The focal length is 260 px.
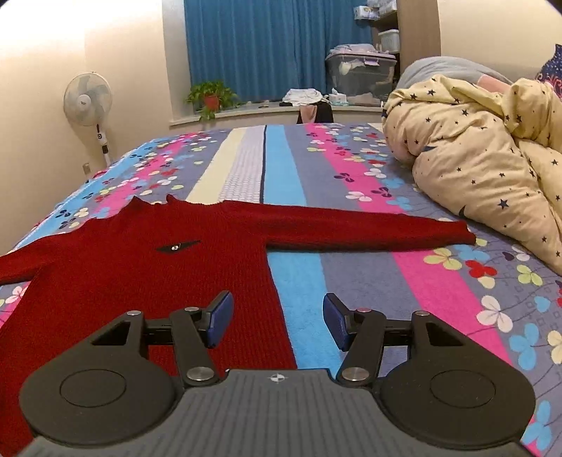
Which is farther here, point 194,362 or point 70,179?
point 70,179

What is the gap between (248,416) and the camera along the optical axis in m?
0.044

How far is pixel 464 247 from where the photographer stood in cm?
41.7

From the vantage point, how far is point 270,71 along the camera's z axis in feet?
7.288

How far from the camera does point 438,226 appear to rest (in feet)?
1.485

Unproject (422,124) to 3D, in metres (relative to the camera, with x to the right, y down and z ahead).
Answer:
(0.369, -0.282, 0.554)

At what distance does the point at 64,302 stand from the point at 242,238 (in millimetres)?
334

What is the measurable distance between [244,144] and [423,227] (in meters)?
0.876

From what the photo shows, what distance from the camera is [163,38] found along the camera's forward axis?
150.0 cm

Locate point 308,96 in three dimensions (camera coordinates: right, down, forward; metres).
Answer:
(0.249, -1.108, 1.901)

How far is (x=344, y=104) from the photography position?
6.179 ft

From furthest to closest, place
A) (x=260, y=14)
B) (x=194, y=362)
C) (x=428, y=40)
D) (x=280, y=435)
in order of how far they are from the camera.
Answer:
(x=260, y=14) > (x=428, y=40) > (x=194, y=362) > (x=280, y=435)

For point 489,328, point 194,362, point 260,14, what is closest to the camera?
point 194,362

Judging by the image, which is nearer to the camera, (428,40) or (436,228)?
(436,228)

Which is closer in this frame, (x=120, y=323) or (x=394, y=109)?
(x=120, y=323)

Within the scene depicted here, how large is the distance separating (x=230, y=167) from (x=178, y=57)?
189.0 centimetres

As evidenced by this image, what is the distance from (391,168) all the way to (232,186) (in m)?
0.512

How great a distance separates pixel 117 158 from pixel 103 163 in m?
0.149

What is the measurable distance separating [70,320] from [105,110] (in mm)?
1929

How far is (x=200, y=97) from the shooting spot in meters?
1.939

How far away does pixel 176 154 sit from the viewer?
3.503 feet

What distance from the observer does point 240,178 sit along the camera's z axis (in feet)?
2.475

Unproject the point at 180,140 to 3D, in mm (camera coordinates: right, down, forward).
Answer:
(-541, -524, 1332)
